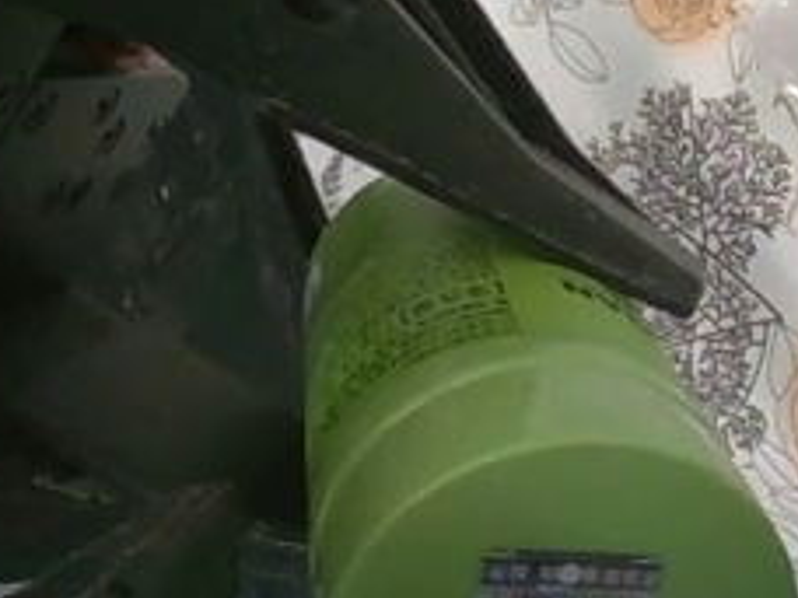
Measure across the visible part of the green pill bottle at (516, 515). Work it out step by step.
Physical size: about 4.6 cm
Opposite edges: (311, 524), (759, 505)
Apparent size = sqrt((759 - 311)^2 + (524 - 505)^2) = 448 px
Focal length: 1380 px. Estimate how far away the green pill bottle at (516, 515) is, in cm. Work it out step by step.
Distance = focal length * physical size / apparent size = 1380 * 4.6 / 448 = 14.2 cm
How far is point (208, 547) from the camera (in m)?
0.136
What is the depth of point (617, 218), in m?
0.181
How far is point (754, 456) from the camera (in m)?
0.298
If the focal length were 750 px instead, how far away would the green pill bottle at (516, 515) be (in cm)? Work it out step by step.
Distance = focal length * physical size / apparent size = 750 * 4.6 / 448 = 7.7 cm
